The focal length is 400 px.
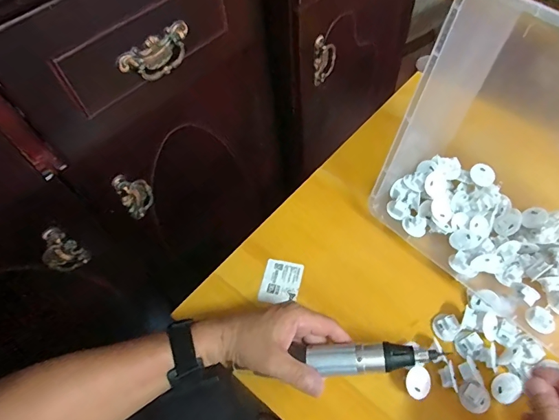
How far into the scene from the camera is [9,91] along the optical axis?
15.34 inches

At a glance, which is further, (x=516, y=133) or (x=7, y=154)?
(x=516, y=133)

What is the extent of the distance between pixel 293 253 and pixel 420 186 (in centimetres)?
19.4

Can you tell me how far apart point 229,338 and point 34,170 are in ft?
0.90

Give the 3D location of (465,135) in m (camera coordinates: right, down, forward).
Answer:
(0.261, -0.105, 0.544)

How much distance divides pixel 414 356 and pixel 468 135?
314mm

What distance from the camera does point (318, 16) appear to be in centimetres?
59.3

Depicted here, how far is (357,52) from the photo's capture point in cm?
70.5

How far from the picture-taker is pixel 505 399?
0.42 meters

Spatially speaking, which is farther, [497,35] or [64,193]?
[64,193]

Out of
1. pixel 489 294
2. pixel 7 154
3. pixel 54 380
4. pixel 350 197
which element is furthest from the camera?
pixel 350 197

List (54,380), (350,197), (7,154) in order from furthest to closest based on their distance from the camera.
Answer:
(350,197)
(7,154)
(54,380)

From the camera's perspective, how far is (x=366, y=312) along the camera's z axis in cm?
50.2

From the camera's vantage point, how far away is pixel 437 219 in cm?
50.9

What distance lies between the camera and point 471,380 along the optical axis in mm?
429

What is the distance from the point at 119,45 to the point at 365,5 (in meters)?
0.41

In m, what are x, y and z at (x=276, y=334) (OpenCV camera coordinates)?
(-0.002, 0.128, 0.415)

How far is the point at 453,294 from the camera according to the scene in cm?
49.6

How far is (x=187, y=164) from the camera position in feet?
2.07

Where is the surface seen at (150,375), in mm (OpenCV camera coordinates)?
(-123, 160, 402)

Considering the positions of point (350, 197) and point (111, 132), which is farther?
point (350, 197)

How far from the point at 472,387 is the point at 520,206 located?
0.25 meters

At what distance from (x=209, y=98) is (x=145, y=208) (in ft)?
0.60
